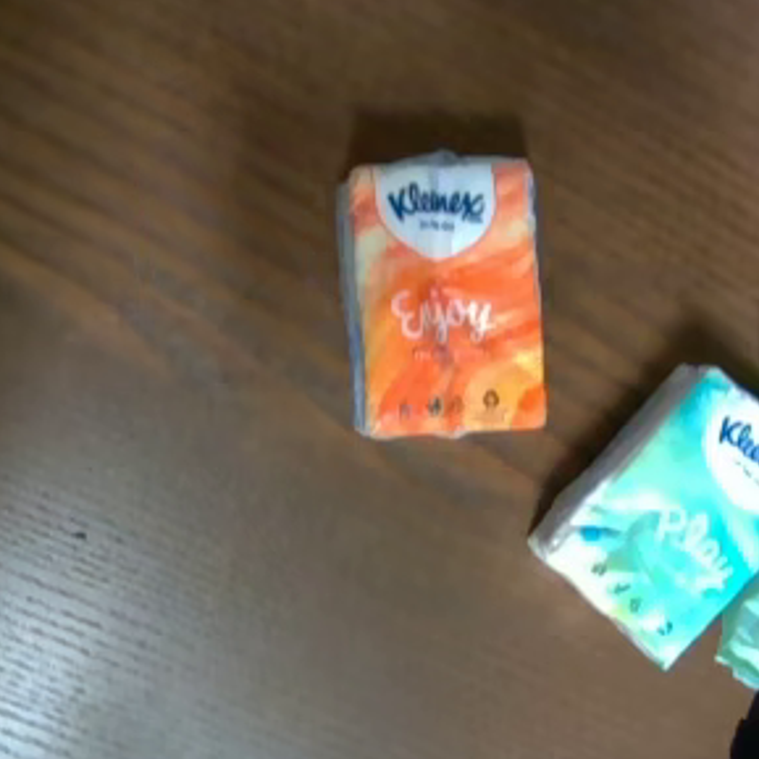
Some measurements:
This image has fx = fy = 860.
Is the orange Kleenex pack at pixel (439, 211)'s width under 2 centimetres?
no
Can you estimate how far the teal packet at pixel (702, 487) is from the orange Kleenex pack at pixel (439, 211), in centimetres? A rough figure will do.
My estimate is 11 centimetres.
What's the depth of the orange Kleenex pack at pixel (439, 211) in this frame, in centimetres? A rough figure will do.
Maybe 23 centimetres.
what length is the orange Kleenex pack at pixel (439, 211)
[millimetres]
Roughly 75 millimetres at its longest.
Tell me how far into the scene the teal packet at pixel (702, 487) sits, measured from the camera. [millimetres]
It's about 238 millimetres away.
